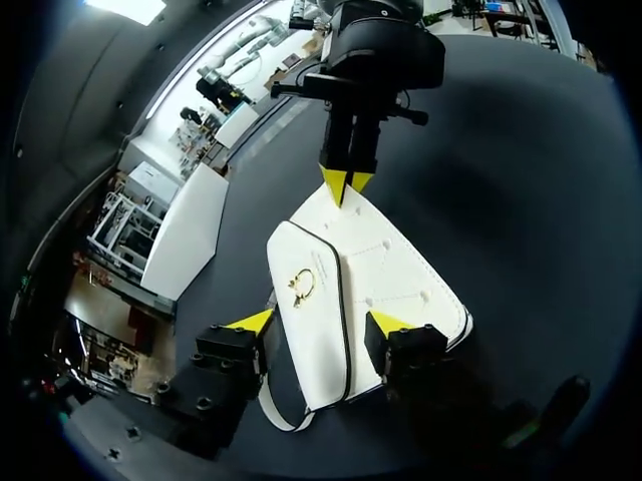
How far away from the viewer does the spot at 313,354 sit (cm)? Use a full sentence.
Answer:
In this image, the depth of the spot at 313,354 is roughly 14 centimetres.
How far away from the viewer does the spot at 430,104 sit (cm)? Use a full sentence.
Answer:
In this image, the depth of the spot at 430,104 is roughly 27 centimetres.
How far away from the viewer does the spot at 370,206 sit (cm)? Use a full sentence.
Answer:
In this image, the depth of the spot at 370,206 is roughly 17 centimetres.
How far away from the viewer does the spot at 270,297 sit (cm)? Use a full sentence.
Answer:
In this image, the depth of the spot at 270,297 is roughly 29 centimetres.
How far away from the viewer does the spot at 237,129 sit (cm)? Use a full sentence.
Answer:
In this image, the depth of the spot at 237,129 is roughly 129 centimetres.
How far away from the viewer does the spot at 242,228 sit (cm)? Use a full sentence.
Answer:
In this image, the depth of the spot at 242,228 is roughly 46 centimetres.
